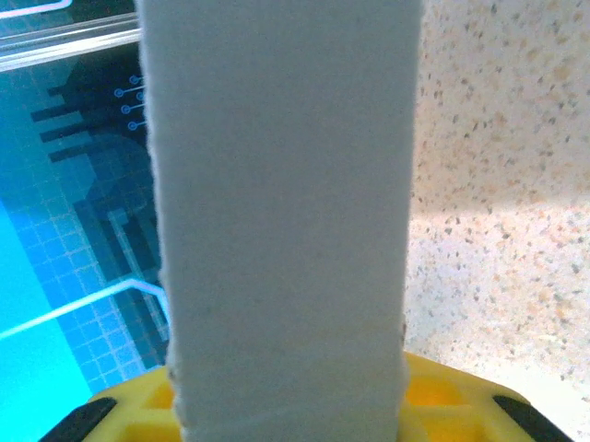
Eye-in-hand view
<question>What's the camera depth reading for the surface at 5,312? Answer in cm. Number only.</question>
<answer>68.8</answer>
<question>Is the surface at 488,279 nearer than 20 centimetres to the camera or not?</question>
<answer>yes</answer>
<question>Compared with the surface at 452,269, is the surface at 547,42 closer to the camera?</question>
<answer>yes</answer>
<question>In this picture, how far from the camera is the surface at 160,353? Answer in cm. Number only.</question>
<answer>76.9</answer>
<question>What's the front-to-back distance from the surface at 539,204 to the surface at 99,49, relative to the camera? Answer in cm. Number only.</question>
<answer>61.3</answer>
